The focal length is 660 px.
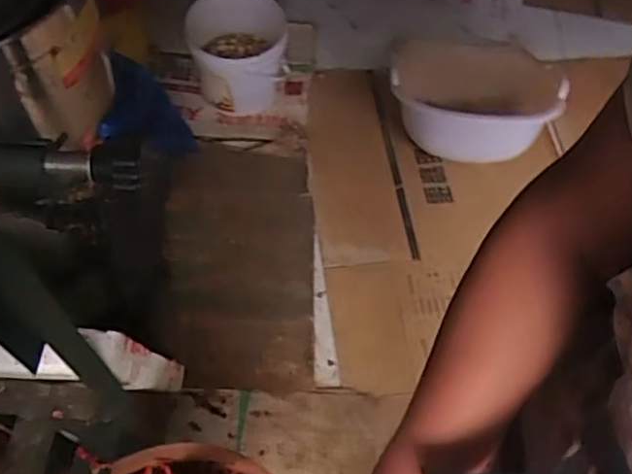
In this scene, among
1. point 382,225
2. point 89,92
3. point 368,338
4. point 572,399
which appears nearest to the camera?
point 572,399

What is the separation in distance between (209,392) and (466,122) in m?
0.814

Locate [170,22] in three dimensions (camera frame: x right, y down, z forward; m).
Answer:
(-0.359, -0.528, 1.602)

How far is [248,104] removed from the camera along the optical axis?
1.623 meters

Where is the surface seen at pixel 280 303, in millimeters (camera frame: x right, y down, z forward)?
(-77, 143, 1409)

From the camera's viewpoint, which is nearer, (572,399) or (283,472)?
(572,399)

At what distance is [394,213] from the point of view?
61.96 inches

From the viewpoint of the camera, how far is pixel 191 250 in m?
1.426

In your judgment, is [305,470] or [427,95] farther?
[427,95]

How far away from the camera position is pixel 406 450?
0.439 meters

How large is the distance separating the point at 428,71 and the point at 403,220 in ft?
1.302

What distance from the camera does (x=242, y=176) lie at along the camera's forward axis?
4.995ft

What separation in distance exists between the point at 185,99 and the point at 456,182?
0.704m

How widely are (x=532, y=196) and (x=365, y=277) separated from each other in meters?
1.047

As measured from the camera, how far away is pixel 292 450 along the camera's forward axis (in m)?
1.218

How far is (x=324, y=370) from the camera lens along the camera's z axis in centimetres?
134.4

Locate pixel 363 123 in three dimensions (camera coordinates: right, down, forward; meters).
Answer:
(0.121, -0.288, 1.674)

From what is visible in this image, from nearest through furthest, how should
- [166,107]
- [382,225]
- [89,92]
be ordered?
[89,92] < [166,107] < [382,225]

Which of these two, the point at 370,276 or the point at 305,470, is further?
the point at 370,276

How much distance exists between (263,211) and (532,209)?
1133 mm

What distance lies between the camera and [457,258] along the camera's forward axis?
1491mm

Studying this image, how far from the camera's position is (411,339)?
1.402 metres

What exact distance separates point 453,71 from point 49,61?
1140 millimetres
